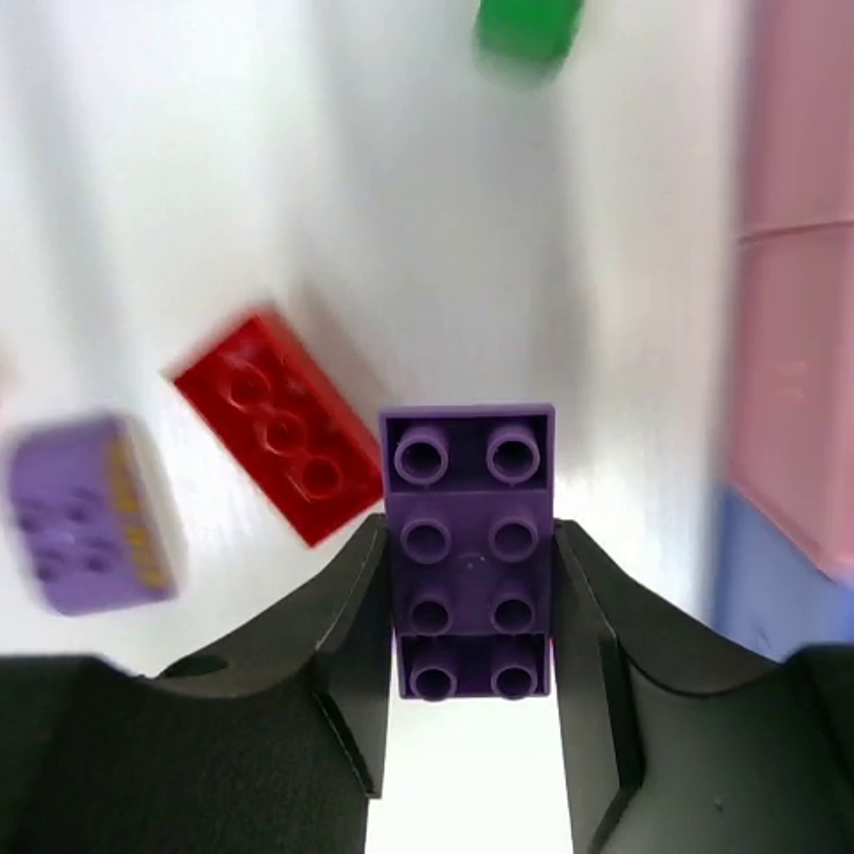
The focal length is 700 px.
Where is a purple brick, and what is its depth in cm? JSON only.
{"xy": [88, 532], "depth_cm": 20.8}
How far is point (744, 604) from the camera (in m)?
0.202
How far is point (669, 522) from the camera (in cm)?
22.5
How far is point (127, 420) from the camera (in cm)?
21.9
